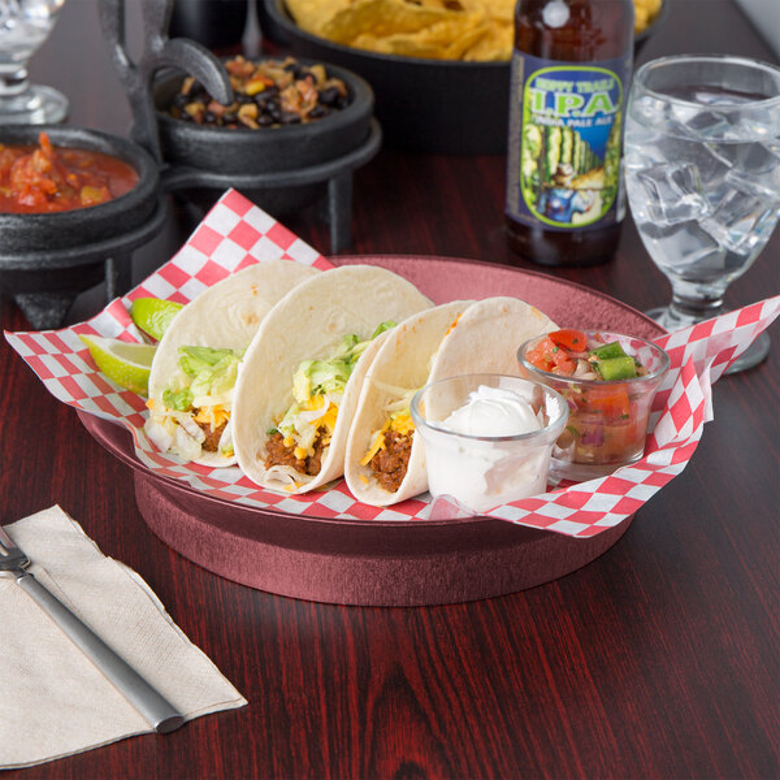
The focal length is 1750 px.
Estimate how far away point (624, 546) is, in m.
0.764
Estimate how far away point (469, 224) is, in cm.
106.8
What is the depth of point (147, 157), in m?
0.959
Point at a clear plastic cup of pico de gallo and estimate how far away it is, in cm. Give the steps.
Position in the image: (597, 395)
Edges: (586, 330), (609, 473)
Apparent size = sqrt((609 - 586)^2 + (473 - 330)^2) = 145 px
Physical size: about 6.4 cm
Depth = focal length * physical size / apparent size = 1750 * 6.4 / 145 = 77.2 cm
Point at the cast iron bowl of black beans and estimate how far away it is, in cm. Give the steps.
Position in the image: (265, 117)
Edges: (159, 128), (372, 107)
Apparent size = sqrt((372 - 159)^2 + (128 - 107)^2) = 214 px
Physical size: about 12.2 cm
Depth = focal length * physical size / apparent size = 1750 * 12.2 / 214 = 99.8 cm
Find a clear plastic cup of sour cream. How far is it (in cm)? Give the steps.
Position in the image: (488, 437)
Edges: (423, 441), (562, 429)
Apparent size = sqrt((562 - 423)^2 + (441 - 429)^2) = 140 px
Physical size: about 5.8 cm
Depth = focal length * physical size / apparent size = 1750 * 5.8 / 140 = 72.5 cm
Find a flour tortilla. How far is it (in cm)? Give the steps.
Position in the image: (308, 341)
Edges: (243, 471), (371, 265)
Apparent size = sqrt((371 - 243)^2 + (471 - 265)^2) = 243 px
Physical size: about 11.2 cm
Depth = focal length * physical size / apparent size = 1750 * 11.2 / 243 = 80.7 cm
